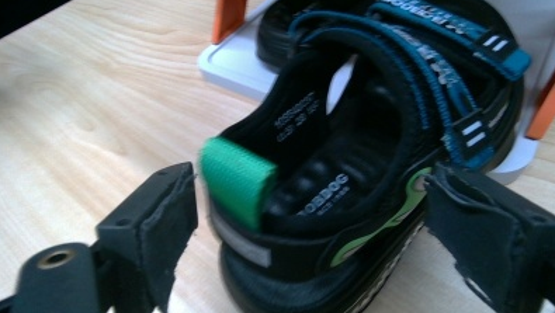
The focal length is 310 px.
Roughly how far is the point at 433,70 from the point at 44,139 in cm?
28.2

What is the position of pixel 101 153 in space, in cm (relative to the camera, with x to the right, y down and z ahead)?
(-12.8, -0.2, 22.6)

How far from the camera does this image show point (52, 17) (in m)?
0.40

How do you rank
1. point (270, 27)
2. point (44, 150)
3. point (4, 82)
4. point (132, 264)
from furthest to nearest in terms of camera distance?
point (4, 82)
point (44, 150)
point (270, 27)
point (132, 264)

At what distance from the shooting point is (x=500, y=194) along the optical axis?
2.66 inches

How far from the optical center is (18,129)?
263 millimetres

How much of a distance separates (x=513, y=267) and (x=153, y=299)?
0.245 ft

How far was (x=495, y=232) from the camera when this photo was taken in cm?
6.3

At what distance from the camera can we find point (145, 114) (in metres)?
0.24

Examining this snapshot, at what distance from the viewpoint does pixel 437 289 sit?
133mm

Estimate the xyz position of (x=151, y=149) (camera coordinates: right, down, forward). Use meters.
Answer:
(-0.090, -0.005, 0.219)

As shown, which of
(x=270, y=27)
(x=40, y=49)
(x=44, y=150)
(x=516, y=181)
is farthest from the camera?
(x=40, y=49)

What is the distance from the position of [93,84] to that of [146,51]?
0.06 m

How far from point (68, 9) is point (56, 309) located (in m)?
0.49

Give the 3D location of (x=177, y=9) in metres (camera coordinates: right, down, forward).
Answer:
(-0.114, -0.169, 0.351)

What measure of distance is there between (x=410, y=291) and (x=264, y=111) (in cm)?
10.3

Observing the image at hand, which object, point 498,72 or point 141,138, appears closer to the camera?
point 498,72

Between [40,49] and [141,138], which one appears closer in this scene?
[141,138]

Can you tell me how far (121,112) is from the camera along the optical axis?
25.2cm

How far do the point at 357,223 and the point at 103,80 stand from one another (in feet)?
0.93

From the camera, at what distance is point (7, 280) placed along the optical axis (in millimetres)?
176

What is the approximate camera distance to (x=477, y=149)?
0.10 metres

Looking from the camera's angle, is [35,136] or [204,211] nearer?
[204,211]
